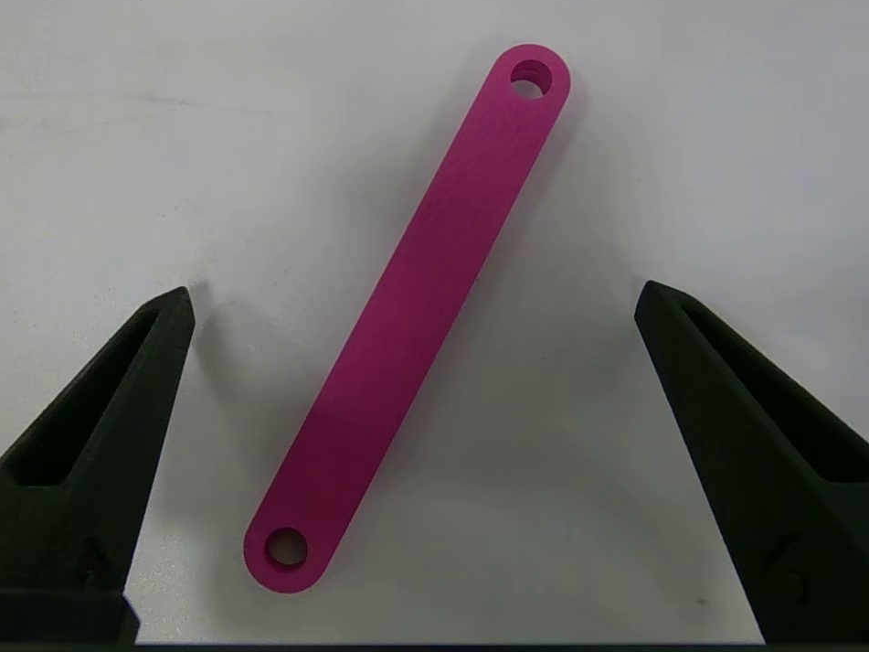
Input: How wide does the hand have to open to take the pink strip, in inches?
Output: roughly 0.7 in
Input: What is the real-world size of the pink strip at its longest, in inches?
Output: roughly 5.0 in
